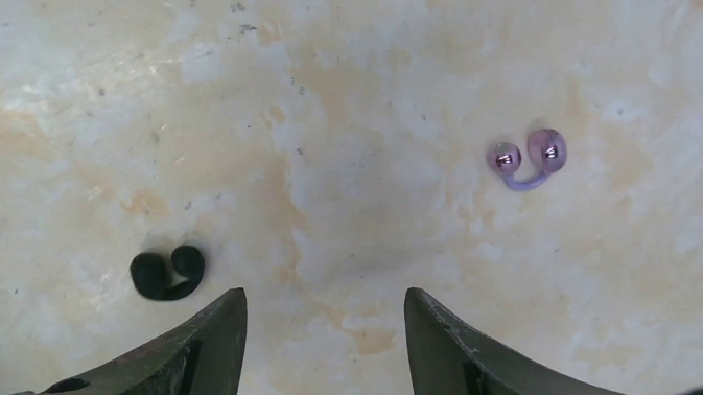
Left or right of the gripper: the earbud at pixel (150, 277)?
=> Left
